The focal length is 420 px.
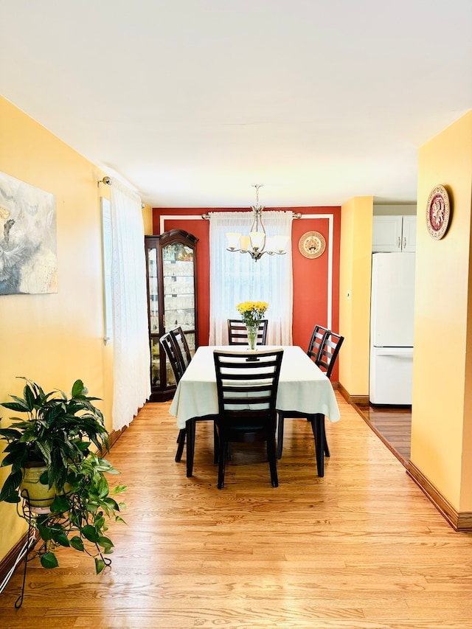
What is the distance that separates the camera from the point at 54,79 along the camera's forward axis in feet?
6.19

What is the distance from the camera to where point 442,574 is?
6.80ft

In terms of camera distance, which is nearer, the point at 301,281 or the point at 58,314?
the point at 58,314

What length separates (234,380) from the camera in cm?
293

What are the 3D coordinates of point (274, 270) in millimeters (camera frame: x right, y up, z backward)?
(504, 567, -5445)

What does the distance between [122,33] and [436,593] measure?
2.72m

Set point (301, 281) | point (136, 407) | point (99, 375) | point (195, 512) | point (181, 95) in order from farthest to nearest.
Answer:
point (301, 281) > point (136, 407) > point (99, 375) > point (195, 512) > point (181, 95)

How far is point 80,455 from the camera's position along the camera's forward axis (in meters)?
1.97

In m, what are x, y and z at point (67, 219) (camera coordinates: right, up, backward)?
(-1.16, 0.66, -2.88)

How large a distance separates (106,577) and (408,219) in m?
4.69

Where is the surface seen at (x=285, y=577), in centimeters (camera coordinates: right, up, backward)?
(24, -129, -205)

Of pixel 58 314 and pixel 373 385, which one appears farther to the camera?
pixel 373 385

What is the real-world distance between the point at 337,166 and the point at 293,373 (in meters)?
1.71

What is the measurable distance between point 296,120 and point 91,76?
43.6 inches

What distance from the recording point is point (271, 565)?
84.0 inches

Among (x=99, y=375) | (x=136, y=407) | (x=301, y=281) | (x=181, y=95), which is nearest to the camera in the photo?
(x=181, y=95)

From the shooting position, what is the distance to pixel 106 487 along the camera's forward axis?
2.06m

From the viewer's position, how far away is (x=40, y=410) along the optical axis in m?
2.00

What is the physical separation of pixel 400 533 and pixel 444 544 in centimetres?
23

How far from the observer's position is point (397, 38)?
156cm

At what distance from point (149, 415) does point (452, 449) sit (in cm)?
303

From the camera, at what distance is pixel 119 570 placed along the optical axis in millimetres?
2111

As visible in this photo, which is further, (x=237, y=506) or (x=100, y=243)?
(x=100, y=243)
